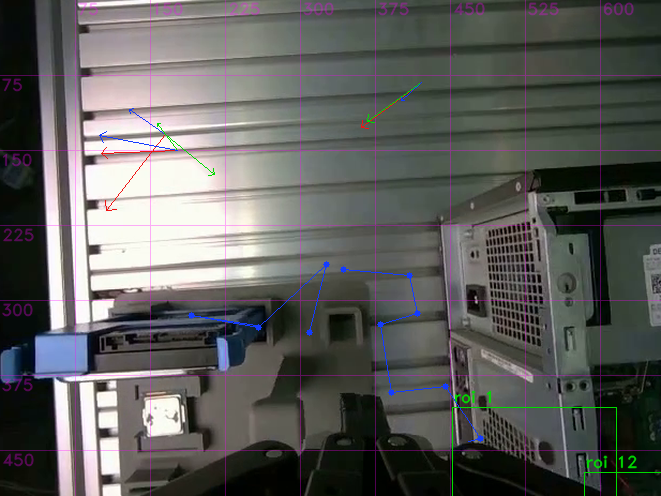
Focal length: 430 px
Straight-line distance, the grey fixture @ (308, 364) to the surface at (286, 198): 0.145 meters.
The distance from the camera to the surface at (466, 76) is 0.385 meters.
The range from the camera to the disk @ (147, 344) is 0.214 meters.
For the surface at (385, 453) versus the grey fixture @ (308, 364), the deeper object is the grey fixture @ (308, 364).
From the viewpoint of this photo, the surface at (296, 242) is 0.373 meters away.
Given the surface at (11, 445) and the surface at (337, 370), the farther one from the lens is the surface at (11, 445).
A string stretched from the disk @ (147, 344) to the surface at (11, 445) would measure 1.323 meters.
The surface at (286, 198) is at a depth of 0.375 meters.
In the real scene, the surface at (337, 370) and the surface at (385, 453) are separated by 0.262 meters, point to point.
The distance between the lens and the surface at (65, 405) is 0.360 meters.
